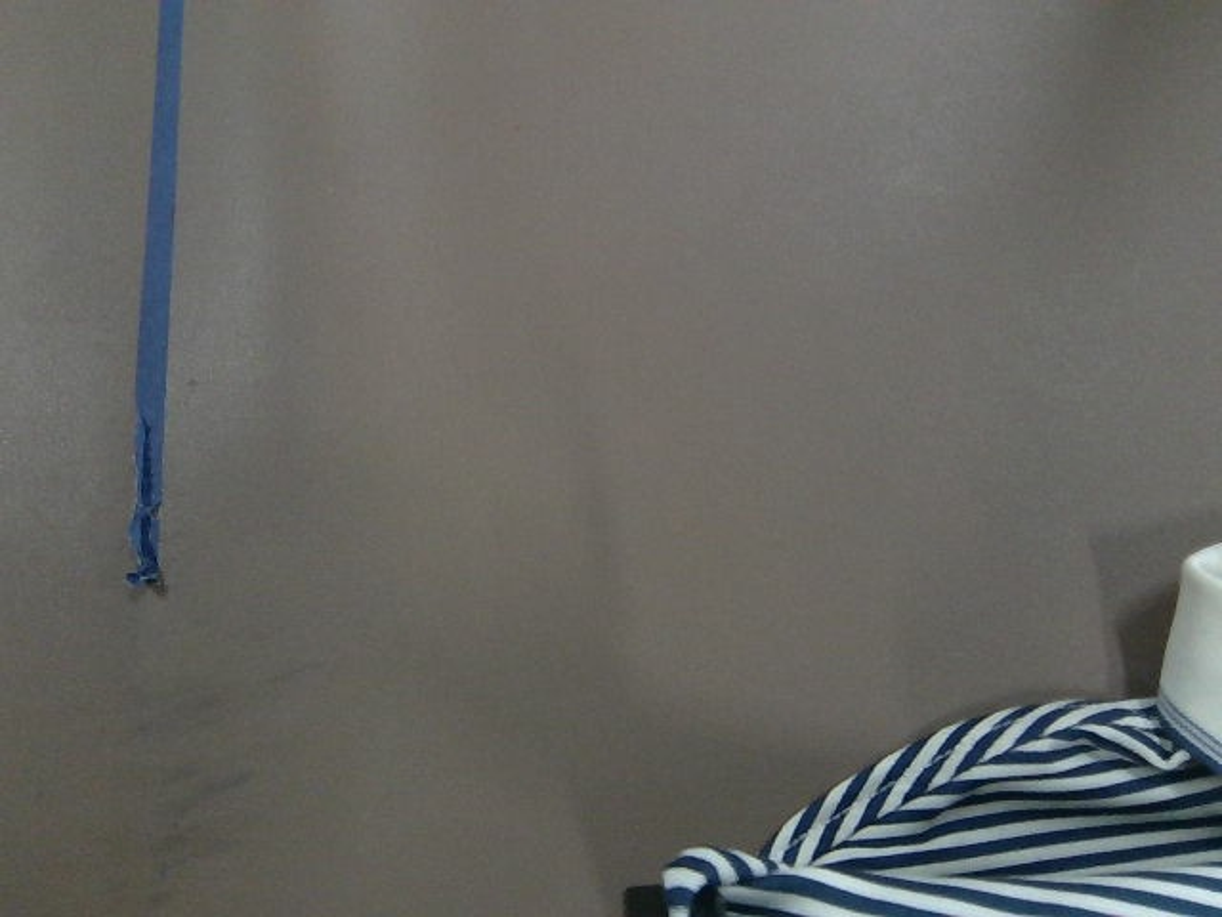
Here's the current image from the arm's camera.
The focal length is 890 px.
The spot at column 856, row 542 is 0.000 meters above the table.
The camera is 0.245 meters above the table.
